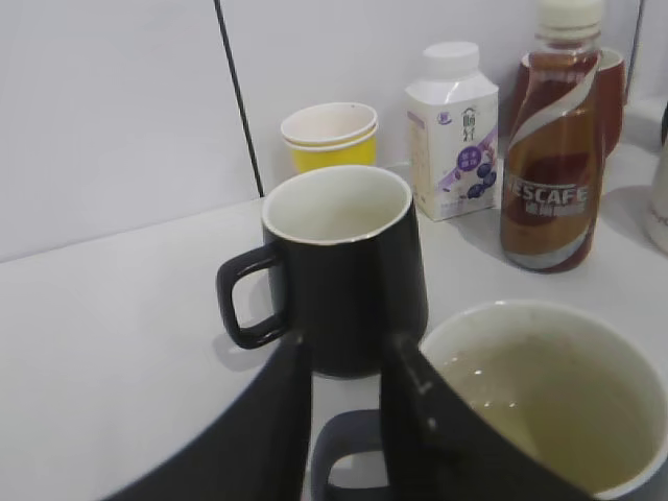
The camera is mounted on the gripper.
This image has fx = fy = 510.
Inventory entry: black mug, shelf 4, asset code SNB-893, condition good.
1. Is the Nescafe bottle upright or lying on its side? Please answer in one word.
Upright
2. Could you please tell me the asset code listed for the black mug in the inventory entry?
The asset code listed for the black mug is SNB-893.
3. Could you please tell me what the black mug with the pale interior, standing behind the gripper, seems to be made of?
It seems to be made of glazed ceramic.
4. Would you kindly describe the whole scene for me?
Several mugs and drink containers stand on a white surface in front of a pale wall or panel. Two dark mugs with pale interiors are nearest, with yellow and white cups, a white carton and a brown Nescafe bottle behind them. Dark, blurry gripper fingers reach in from the bottom of the view.
5. Compute the depth of point (x=265, y=325) in camera coordinates. I need it in inches.
11.0 inches.
6. How far would I have to move to get from point (x=464, y=424) to the small white carton seen at (x=452, y=130) in a straight line? I need it in inches.
12.3 inches.
7. Which one is closer up, point (x=328, y=436) or point (x=330, y=106)?
Point (x=328, y=436).
